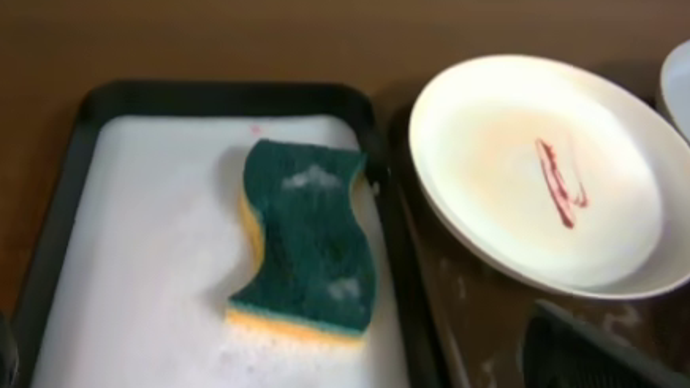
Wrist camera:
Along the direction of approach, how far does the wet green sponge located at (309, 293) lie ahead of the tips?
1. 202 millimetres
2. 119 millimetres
2. 119 millimetres
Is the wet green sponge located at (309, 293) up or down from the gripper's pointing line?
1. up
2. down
2. down
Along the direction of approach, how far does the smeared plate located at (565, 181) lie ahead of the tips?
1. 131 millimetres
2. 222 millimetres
2. 222 millimetres
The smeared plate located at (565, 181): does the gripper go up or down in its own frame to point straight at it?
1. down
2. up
1. down
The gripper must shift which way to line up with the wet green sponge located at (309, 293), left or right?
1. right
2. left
1. right
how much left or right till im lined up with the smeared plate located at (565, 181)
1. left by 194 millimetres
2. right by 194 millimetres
2. right by 194 millimetres
